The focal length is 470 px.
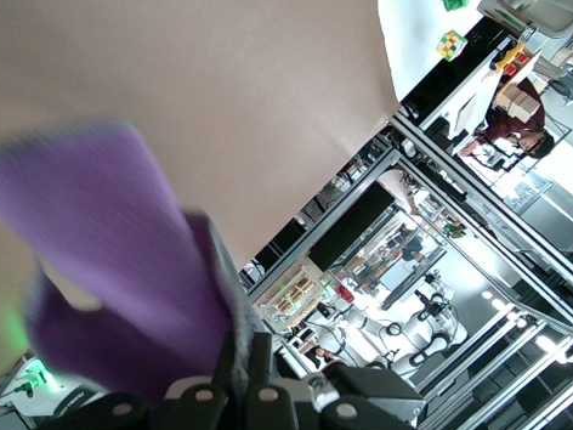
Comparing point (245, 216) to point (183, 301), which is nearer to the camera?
point (183, 301)

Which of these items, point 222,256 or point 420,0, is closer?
point 222,256

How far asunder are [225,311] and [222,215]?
999 millimetres

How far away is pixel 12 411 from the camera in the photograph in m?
1.07

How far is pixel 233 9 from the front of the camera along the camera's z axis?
63.3 centimetres

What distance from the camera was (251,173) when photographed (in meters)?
1.10

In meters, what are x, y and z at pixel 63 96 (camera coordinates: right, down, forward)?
(-0.259, -0.138, 0.536)

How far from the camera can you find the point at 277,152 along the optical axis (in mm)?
1116

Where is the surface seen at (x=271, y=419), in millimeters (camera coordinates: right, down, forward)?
(-3, 46, 107)

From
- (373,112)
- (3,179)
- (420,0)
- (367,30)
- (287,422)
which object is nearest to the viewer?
(287,422)

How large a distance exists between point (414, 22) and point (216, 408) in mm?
1176

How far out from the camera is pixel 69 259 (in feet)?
0.55

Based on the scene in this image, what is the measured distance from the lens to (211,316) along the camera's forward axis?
172 millimetres

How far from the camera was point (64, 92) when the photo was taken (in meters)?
0.53

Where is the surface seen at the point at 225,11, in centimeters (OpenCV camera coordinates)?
(-8.3, -27.6, 62.5)

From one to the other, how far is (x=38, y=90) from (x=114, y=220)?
1.375 feet

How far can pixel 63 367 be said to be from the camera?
18.0 centimetres

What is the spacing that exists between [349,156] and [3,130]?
1.19 metres

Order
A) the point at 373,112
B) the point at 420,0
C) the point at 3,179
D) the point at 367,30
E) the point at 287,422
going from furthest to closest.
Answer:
the point at 373,112, the point at 420,0, the point at 367,30, the point at 3,179, the point at 287,422

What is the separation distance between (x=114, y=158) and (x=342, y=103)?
1.07 meters

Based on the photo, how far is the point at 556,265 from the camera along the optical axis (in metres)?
1.53

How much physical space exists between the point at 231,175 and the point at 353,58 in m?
0.38

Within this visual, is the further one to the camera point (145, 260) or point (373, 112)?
point (373, 112)
